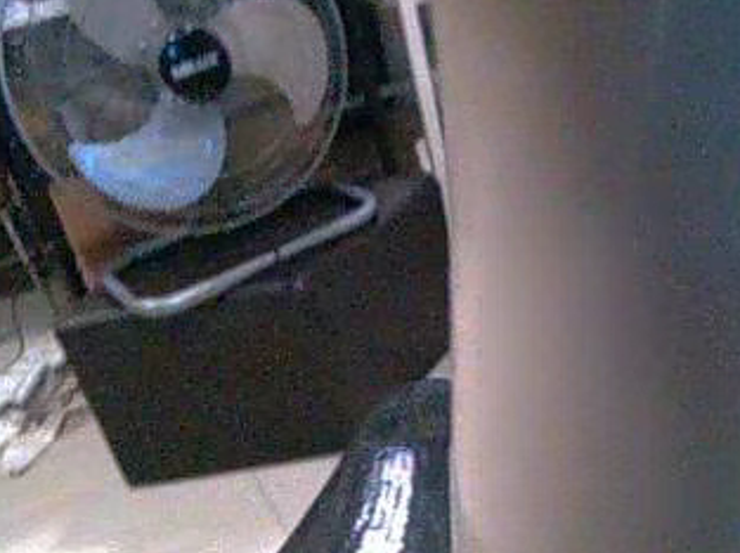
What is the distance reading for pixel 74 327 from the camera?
130.7 cm

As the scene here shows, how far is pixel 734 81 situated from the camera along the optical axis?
5.3 centimetres

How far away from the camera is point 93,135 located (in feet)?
4.080

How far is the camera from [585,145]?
0.194ft

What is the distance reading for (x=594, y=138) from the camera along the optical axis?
0.058 meters

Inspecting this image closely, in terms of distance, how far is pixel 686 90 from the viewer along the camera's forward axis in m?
0.054

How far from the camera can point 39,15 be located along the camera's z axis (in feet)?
3.955

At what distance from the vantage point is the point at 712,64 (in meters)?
0.053

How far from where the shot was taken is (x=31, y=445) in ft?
5.236
